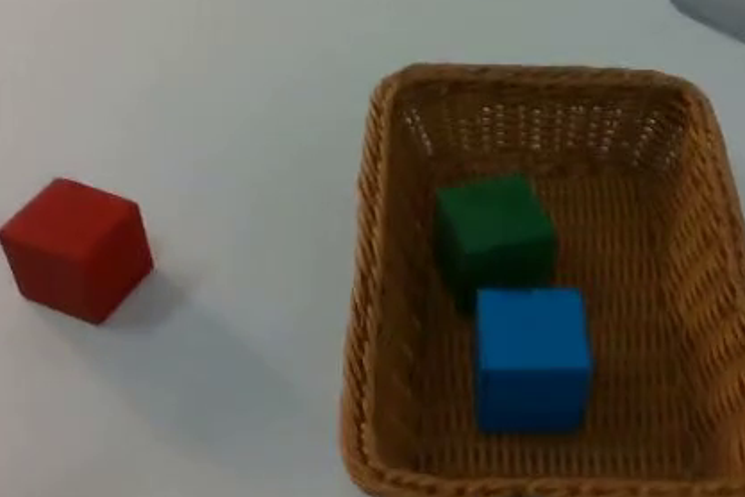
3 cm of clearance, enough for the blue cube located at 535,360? nope
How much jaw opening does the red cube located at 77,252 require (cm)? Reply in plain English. My estimate is 7.5 cm.
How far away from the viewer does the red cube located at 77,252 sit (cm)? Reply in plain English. 54.3 cm.
